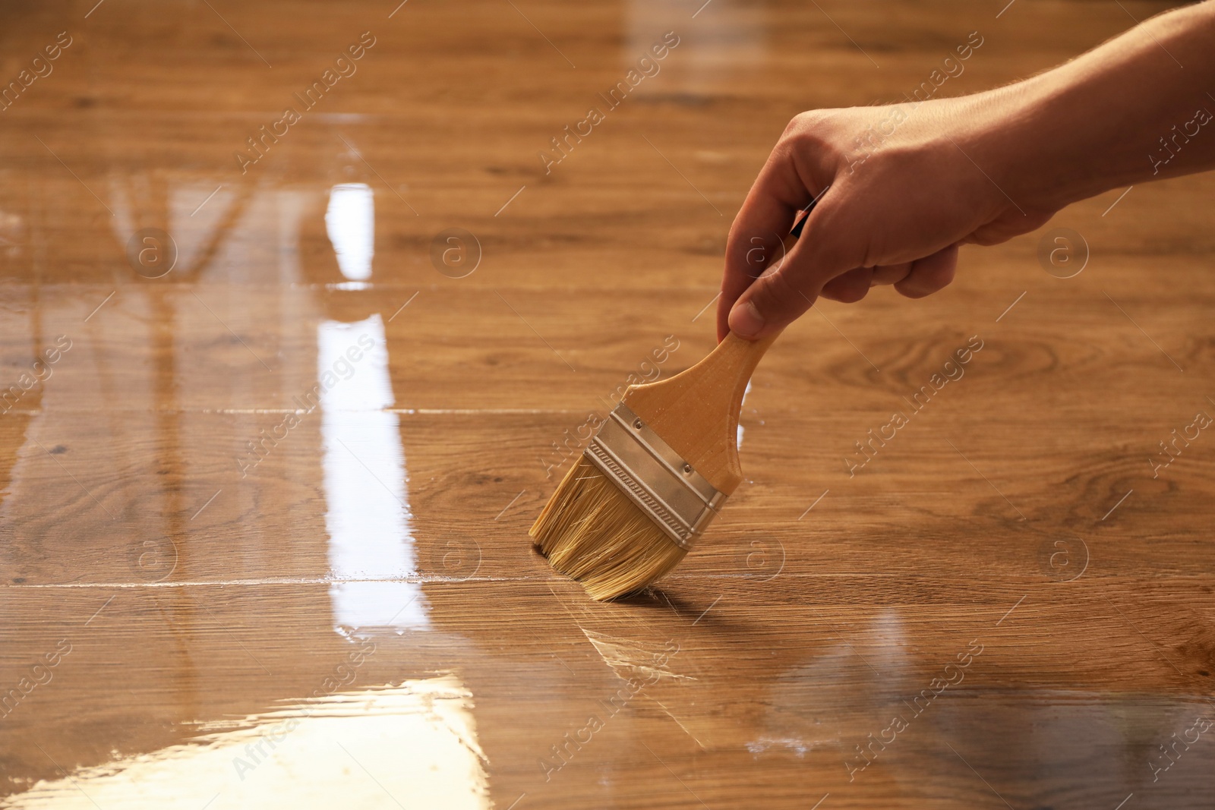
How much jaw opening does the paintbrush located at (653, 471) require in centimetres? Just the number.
6.2

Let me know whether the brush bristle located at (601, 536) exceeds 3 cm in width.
yes

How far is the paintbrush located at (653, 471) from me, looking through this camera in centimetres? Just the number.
62.3

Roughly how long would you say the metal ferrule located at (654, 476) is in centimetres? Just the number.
6.1

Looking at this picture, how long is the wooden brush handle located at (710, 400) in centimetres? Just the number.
13.0

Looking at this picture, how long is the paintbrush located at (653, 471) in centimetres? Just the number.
19.5

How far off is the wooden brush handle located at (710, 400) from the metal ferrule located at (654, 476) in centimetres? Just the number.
4.1

